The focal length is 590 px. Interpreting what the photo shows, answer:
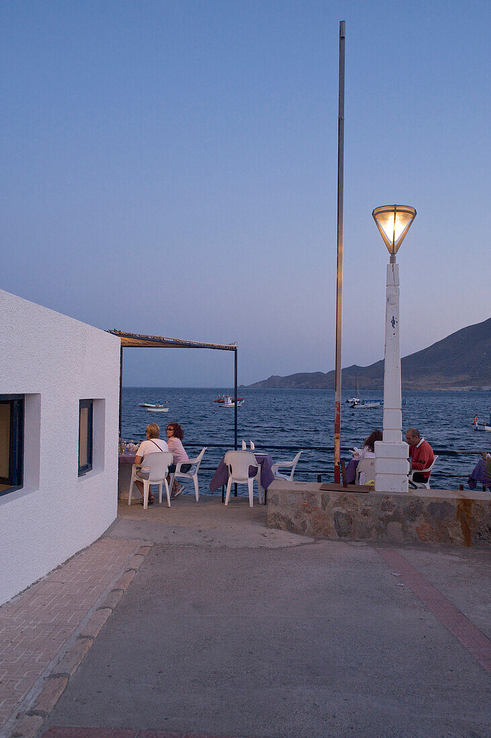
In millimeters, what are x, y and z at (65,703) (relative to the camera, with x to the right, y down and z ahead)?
(-932, 1733, 3068)

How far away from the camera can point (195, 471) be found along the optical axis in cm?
946

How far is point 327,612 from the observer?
4461 mm

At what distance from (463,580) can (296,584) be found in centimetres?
153

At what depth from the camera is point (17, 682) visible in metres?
3.21

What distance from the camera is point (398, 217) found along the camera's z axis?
670cm

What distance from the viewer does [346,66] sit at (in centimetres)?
973

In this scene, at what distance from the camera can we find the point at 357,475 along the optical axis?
8984 mm

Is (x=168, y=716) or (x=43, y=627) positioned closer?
(x=168, y=716)

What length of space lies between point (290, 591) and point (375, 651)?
128 cm

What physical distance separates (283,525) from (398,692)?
3723 mm

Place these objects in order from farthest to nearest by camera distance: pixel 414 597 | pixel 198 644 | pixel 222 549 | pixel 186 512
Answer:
pixel 186 512 > pixel 222 549 > pixel 414 597 > pixel 198 644

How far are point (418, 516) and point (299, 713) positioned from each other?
153 inches

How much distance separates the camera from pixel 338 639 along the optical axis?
3936 millimetres

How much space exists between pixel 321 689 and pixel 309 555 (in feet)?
9.16

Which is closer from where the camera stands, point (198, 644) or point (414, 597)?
point (198, 644)

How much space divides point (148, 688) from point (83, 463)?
3.69 metres

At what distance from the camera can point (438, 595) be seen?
4.88 m

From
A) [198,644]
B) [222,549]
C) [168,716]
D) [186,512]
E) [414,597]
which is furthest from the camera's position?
[186,512]

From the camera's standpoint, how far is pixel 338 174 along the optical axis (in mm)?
8930

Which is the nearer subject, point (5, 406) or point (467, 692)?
point (467, 692)

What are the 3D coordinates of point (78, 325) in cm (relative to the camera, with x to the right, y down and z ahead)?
(-165, -44, 586)

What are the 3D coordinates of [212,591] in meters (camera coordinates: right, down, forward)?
(-0.27, 1.85, 4.93)
